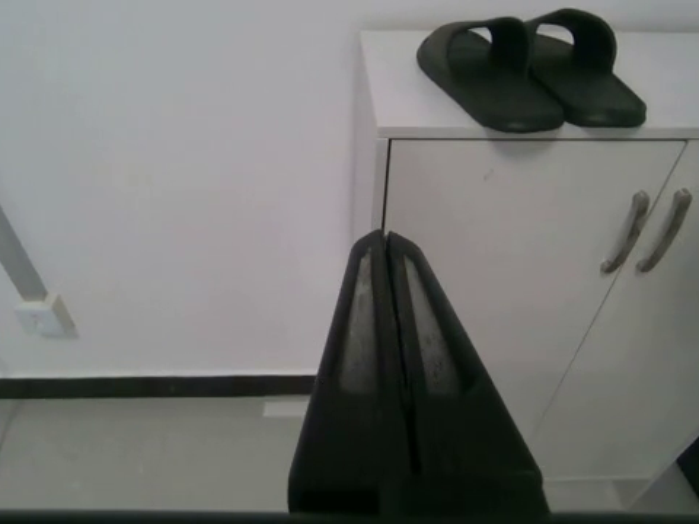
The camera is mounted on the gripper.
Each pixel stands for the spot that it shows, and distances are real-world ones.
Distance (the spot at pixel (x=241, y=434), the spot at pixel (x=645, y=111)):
963mm
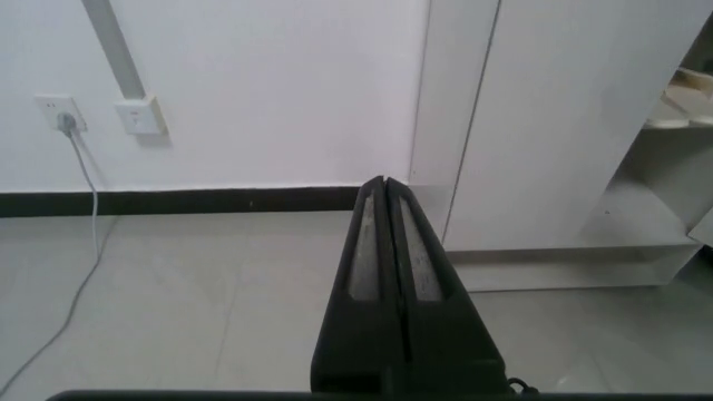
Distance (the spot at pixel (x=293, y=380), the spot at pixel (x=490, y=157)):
522mm
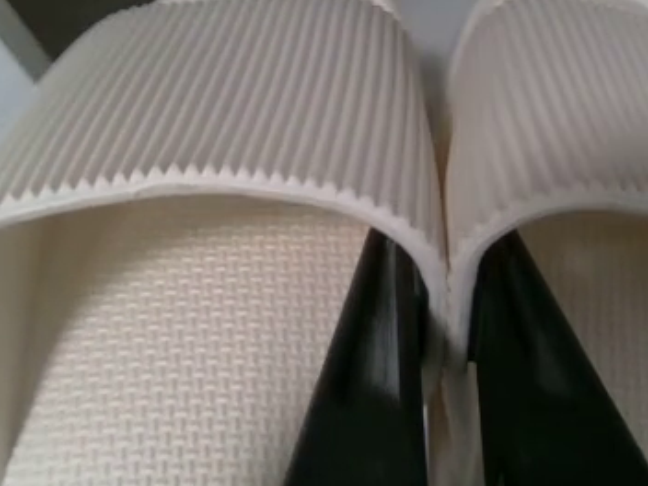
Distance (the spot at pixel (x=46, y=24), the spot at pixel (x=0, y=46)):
137mm
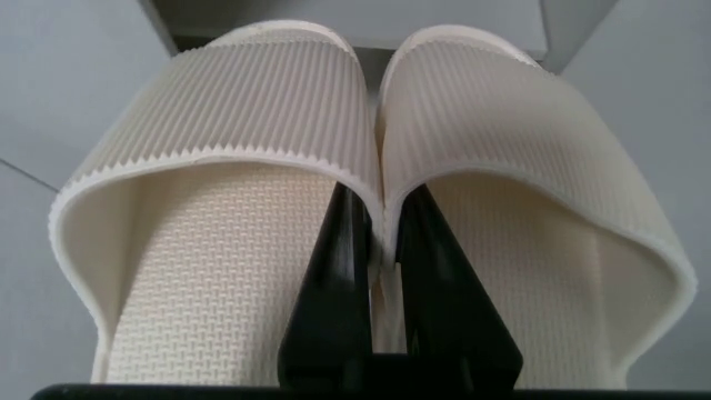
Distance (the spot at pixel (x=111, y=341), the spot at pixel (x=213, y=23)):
284mm
